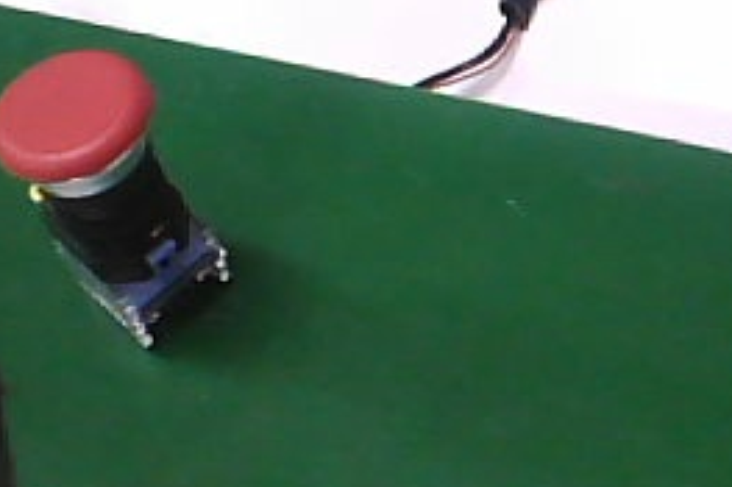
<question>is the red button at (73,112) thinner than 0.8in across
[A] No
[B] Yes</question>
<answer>[A]</answer>
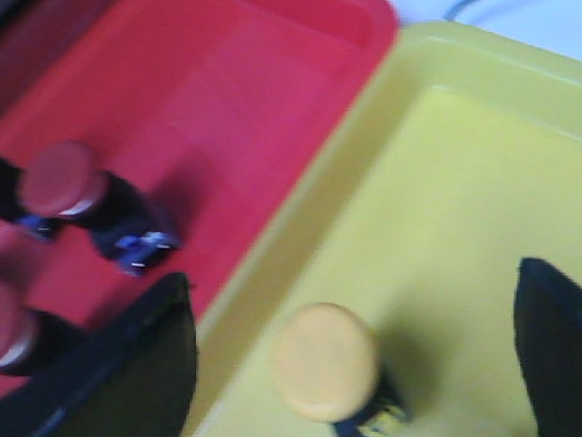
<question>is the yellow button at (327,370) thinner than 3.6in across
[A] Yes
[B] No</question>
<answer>[A]</answer>
